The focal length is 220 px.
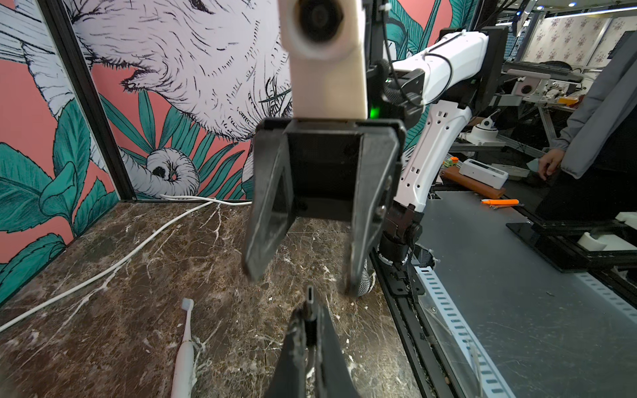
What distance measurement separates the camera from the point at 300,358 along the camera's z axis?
6.7cm

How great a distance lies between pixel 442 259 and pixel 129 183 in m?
0.948

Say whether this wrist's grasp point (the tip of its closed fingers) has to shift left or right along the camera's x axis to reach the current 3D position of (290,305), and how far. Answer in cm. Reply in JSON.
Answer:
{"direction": "left", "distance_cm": 4.4}

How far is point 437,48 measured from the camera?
0.994ft

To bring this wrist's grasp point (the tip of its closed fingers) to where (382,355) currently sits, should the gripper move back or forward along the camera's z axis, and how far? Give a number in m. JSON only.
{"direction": "forward", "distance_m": 0.269}

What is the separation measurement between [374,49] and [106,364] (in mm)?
533

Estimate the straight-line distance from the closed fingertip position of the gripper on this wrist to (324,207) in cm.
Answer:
7.0

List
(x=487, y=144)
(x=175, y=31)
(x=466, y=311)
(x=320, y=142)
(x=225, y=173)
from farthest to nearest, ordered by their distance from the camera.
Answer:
(x=487, y=144) > (x=225, y=173) > (x=175, y=31) > (x=466, y=311) > (x=320, y=142)

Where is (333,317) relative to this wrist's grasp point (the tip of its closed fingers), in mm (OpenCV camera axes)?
(38, 165, 316)

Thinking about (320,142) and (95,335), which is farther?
(95,335)

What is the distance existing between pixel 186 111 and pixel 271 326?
1.916 feet

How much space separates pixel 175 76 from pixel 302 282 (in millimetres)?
600

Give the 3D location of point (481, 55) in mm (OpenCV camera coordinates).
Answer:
(241, -184, 320)

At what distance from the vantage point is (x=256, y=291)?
45.0 cm

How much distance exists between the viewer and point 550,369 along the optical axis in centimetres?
35.6

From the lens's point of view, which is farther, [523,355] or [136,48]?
[136,48]

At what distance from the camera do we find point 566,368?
35.8cm

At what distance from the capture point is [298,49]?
9.8 cm

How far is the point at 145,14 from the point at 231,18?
0.668 ft

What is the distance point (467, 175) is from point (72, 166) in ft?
4.029

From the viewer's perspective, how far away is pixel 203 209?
2.186ft

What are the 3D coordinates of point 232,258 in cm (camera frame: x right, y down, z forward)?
(-18.6, 14.3, 51.8)

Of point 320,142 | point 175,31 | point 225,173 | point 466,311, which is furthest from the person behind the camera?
point 225,173

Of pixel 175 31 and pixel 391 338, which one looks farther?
pixel 175 31

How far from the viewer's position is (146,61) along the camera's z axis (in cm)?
58.3

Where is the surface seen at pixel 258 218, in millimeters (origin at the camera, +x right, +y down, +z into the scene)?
(-29, 12, 118)

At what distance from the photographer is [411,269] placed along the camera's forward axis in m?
0.497
